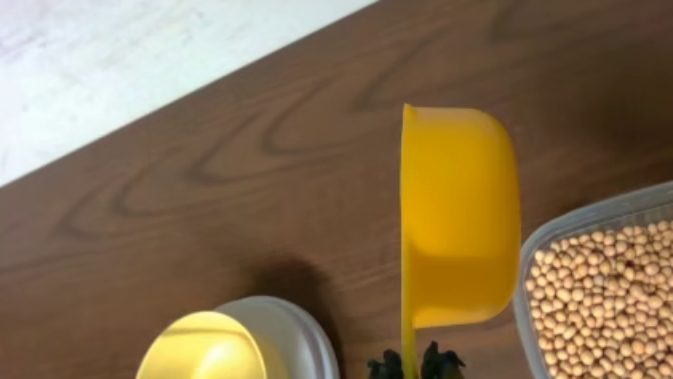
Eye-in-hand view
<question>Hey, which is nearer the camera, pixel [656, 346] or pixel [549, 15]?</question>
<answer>pixel [656, 346]</answer>
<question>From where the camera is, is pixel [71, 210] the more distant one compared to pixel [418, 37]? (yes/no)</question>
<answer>yes</answer>
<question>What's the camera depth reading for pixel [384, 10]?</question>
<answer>roughly 50 cm</answer>
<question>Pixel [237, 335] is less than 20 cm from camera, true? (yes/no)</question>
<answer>no</answer>
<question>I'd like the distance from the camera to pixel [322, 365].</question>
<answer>roughly 38 cm</answer>
